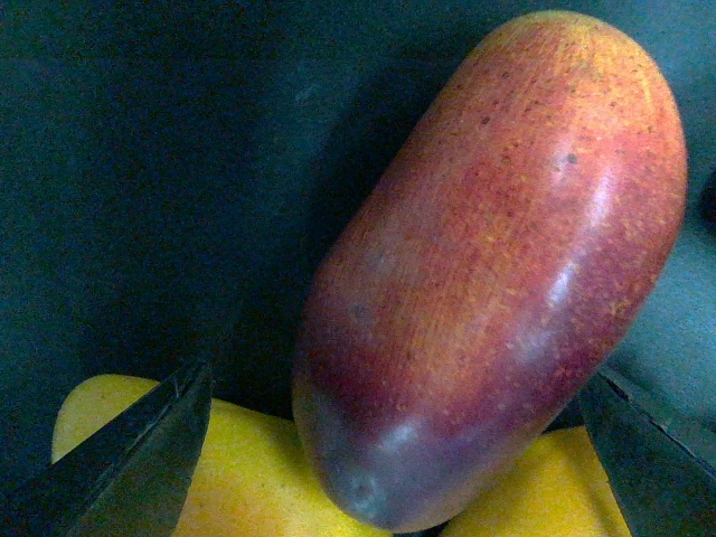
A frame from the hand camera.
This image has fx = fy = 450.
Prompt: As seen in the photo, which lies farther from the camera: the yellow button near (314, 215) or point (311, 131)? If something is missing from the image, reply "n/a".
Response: n/a

